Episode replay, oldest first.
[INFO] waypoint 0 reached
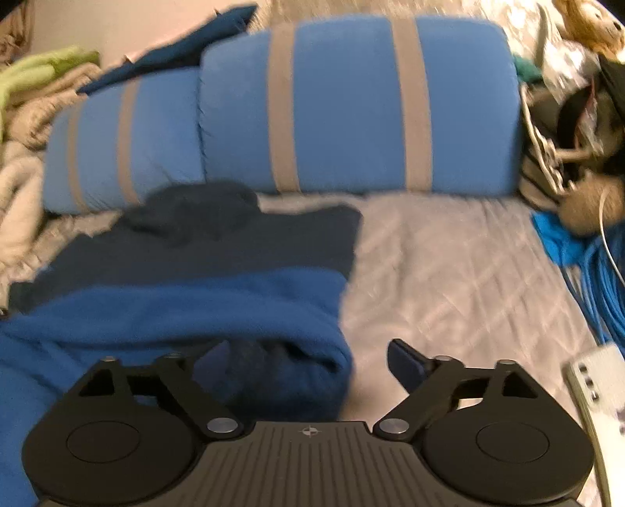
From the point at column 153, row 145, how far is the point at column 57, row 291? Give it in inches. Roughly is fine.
14
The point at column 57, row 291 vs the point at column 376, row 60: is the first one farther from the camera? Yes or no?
No.
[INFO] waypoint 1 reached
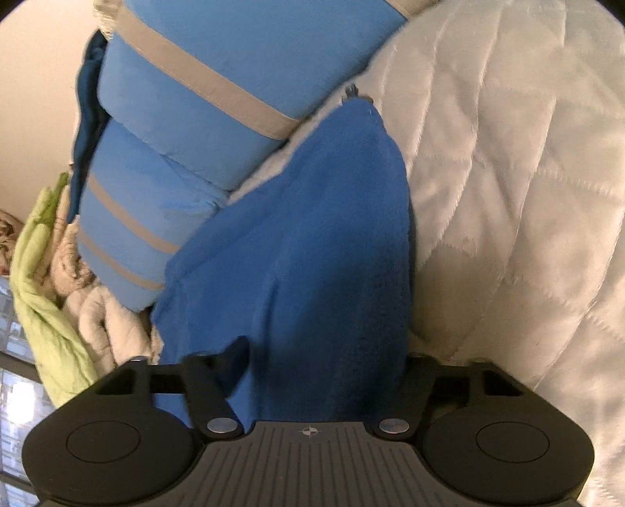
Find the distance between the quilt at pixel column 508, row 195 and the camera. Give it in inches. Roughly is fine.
4
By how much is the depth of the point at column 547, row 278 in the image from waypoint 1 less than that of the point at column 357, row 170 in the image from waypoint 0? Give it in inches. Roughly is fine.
14
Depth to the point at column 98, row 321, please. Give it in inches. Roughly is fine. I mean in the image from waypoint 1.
27
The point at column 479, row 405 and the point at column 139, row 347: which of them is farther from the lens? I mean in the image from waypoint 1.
point at column 139, row 347
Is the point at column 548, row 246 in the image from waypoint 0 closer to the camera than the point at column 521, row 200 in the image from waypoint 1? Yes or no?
No.
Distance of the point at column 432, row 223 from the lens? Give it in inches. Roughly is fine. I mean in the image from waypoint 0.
13
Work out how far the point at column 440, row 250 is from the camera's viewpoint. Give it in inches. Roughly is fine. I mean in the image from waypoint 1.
5
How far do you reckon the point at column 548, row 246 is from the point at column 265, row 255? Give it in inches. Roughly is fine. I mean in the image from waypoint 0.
14
